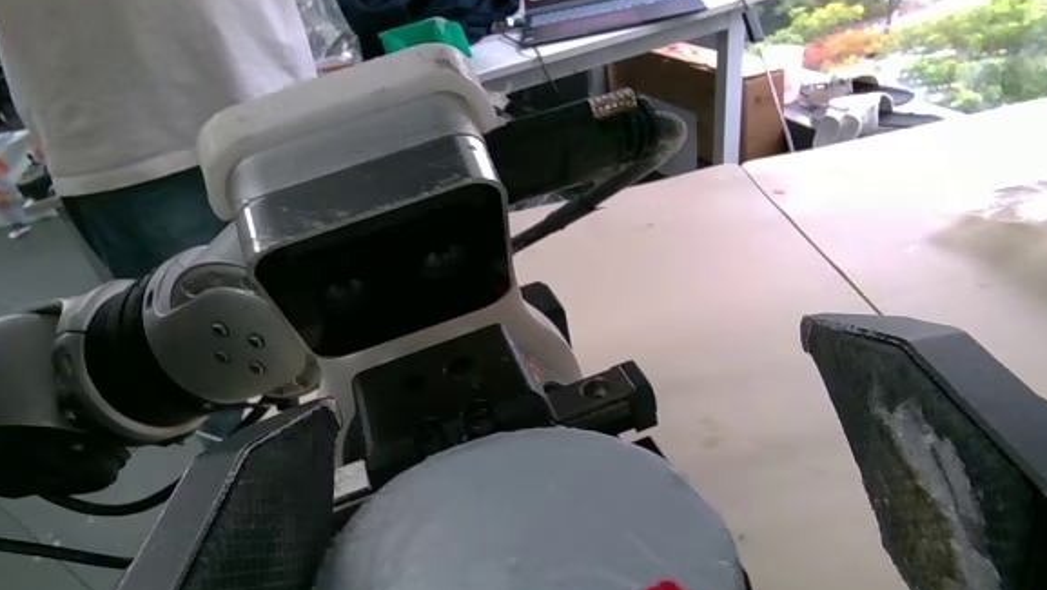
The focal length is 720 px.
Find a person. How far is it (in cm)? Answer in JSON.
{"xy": [136, 46], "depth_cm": 88.2}
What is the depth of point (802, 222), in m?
0.544
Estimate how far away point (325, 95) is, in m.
0.122
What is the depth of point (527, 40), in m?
1.206
